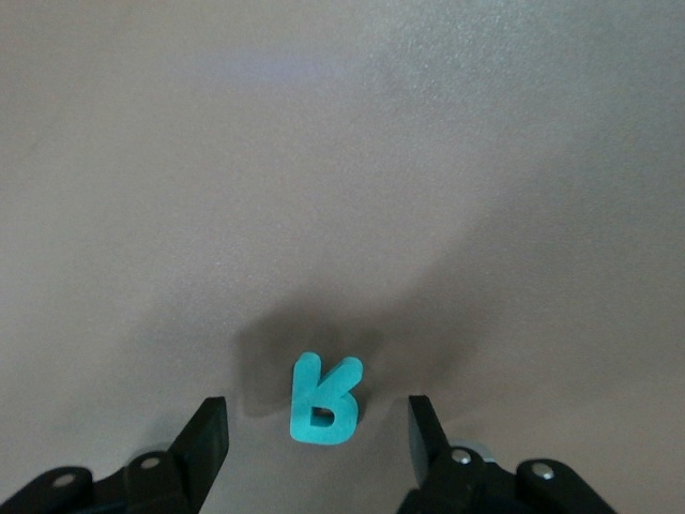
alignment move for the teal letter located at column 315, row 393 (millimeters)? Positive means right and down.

[0, -10]

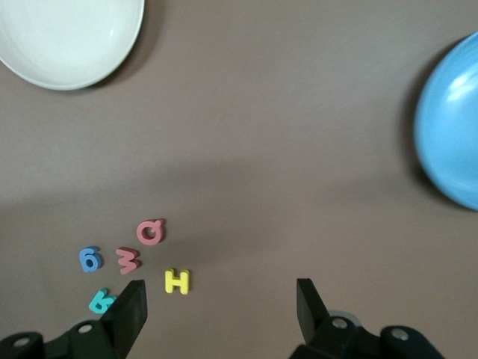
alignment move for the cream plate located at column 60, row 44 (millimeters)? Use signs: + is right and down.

[-201, -200]

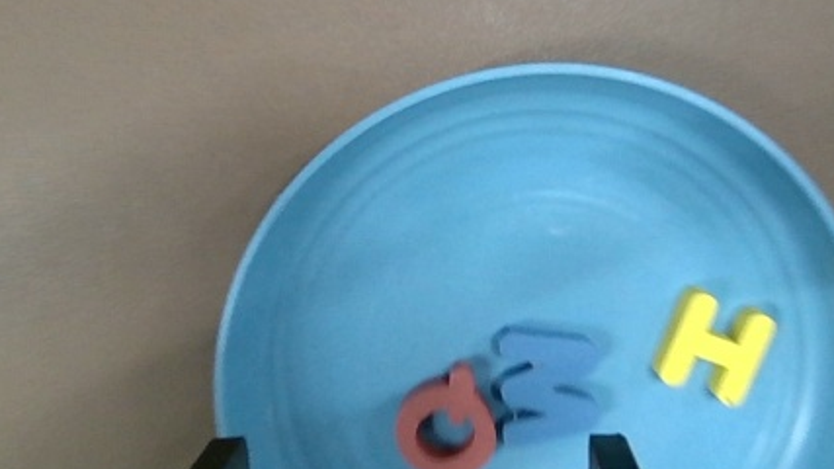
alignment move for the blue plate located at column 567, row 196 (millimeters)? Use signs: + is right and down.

[42, -48]

